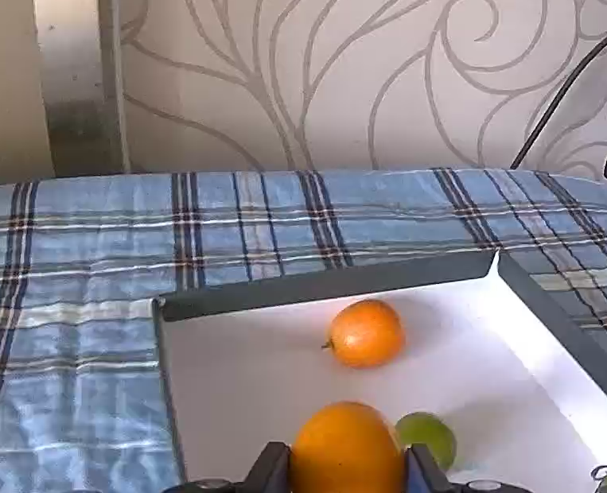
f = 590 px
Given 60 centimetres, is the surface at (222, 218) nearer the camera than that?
Yes.
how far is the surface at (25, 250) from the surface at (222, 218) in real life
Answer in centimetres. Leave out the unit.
12.6
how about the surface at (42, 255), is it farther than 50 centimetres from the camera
No.
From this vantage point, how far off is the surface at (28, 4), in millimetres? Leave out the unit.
396
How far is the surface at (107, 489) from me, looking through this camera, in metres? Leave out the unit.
0.208
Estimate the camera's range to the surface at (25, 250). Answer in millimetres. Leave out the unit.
338
